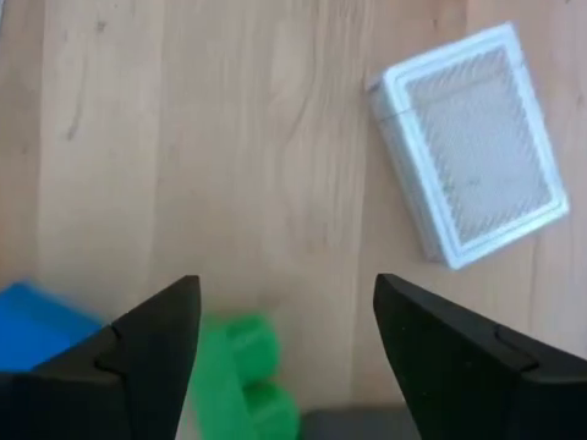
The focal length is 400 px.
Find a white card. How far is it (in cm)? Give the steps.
Pixel: (472, 141)
Endpoints: (436, 49), (508, 243)
Span in pixels = sqrt((508 - 436)**2 + (243 - 49)**2) = 207 px
Physical span ~ 9.1 cm
Depth = focal length * physical span / span in pixels = 400 * 9.1 / 207 = 17.6 cm
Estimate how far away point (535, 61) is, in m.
0.193
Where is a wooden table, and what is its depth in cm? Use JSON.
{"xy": [221, 147], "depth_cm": 17.1}
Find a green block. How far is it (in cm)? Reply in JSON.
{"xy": [243, 373], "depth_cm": 15.1}
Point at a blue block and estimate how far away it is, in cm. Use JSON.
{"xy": [20, 330], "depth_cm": 13.2}
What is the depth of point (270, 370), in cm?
15.5
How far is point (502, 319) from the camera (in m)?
0.196
